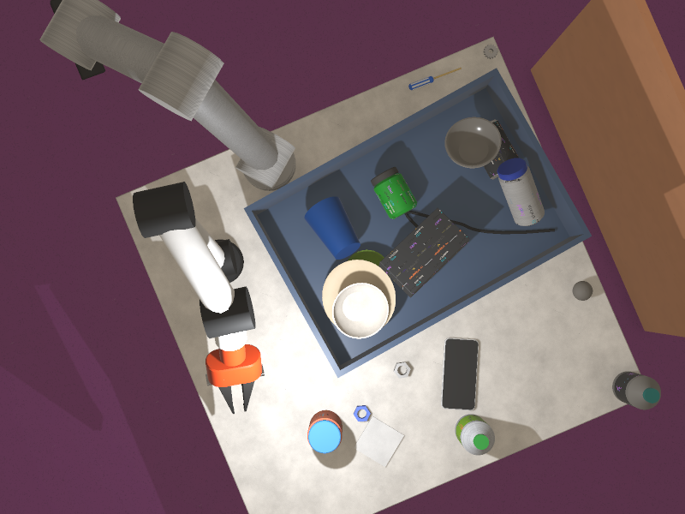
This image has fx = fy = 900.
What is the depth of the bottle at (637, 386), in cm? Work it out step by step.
True span ≈ 6.7 cm
Endpoints: (631, 405), (642, 374)
Span in the image = √((642 − 631)² + (405 − 374)²) = 33 px
Depth = focal length × true span / span in the image = 900 × 6.7 / 33 = 182.7 cm
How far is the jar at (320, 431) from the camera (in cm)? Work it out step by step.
True span ≈ 6.9 cm
Endpoints: (307, 431), (342, 431)
Span in the image = 342 − 307 = 35 px
Depth = focal length × true span / span in the image = 900 × 6.9 / 35 = 177.4 cm
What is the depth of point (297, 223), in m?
1.98
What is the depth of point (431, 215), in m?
1.89
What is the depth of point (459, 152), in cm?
190.9
